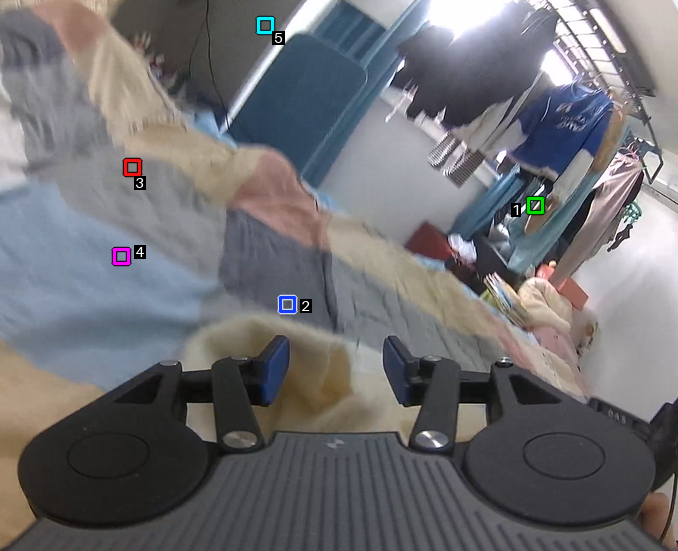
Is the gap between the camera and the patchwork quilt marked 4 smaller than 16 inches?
yes
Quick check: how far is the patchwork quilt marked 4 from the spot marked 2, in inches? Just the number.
7.1
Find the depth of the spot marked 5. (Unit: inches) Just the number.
36.1
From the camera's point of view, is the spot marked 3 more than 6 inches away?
yes
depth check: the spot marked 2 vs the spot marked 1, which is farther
spot marked 1
